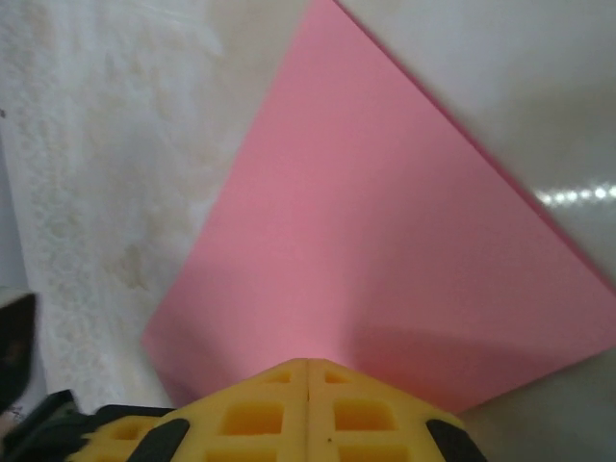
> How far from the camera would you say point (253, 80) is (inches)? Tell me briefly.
Point (253, 80) sits 4.6 inches from the camera.
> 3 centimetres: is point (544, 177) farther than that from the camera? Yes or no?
yes
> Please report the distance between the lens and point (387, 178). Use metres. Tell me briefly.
From where the picture was taken, point (387, 178) is about 0.087 metres away.
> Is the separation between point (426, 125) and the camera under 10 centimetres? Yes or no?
yes
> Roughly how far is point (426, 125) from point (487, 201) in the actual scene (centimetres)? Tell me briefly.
The Euclidean distance from point (426, 125) to point (487, 201) measures 2.0 centimetres.
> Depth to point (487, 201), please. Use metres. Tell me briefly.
In camera coordinates, point (487, 201) has a depth of 0.072 metres.
